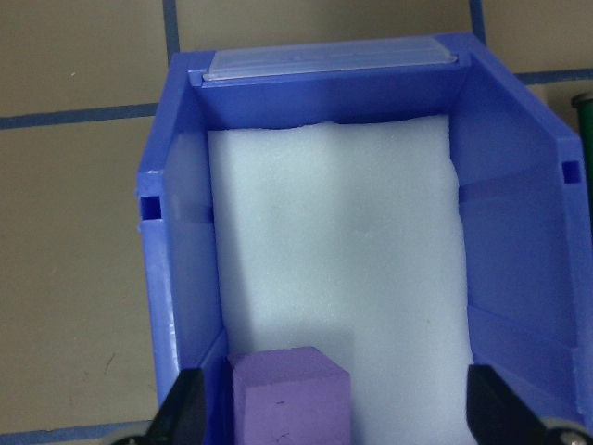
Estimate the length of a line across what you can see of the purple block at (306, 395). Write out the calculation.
Real span ≈ 6.5 cm
Edge pixels: (233, 397), (350, 395)
Span in the image = √((350 - 233)² + (397 - 395)²) = 117 px
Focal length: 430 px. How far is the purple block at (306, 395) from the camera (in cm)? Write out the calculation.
Depth = focal length × real span / span in the image = 430 × 6.5 / 117 = 23.9 cm
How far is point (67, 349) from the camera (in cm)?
32.2
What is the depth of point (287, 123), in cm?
30.3
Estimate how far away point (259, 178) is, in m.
0.30
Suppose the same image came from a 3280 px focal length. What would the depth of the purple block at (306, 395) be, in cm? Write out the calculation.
Depth = focal length × real span / span in the image = 3280 × 6.5 / 117 = 182.2 cm
